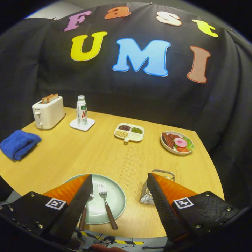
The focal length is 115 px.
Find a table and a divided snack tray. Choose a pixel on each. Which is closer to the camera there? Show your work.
Table: at (91, 157), depth ≈ 42.5 cm
Divided snack tray: at (129, 132), depth ≈ 58.9 cm
Depths: 42.5 < 58.9
Answer: table
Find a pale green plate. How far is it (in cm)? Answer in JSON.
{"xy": [116, 199], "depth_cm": 26.7}
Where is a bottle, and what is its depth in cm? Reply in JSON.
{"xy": [82, 111], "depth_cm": 55.9}
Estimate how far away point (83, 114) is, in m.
0.573
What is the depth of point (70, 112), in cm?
80.6
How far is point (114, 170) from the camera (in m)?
0.376
